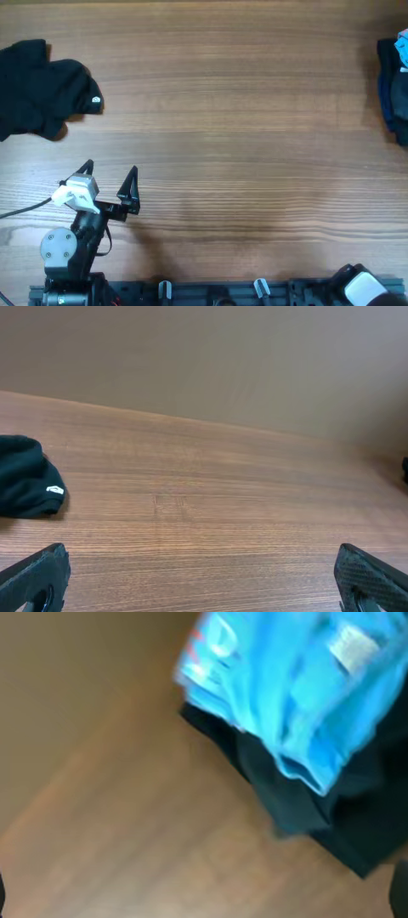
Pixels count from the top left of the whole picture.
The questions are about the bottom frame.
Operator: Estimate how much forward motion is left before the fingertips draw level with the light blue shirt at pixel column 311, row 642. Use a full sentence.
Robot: Looking down the gripper's axis, the fingertips are behind the light blue shirt at pixel column 311, row 642 by 25.4 centimeters.
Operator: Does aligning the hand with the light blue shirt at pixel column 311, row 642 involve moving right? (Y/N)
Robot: Y
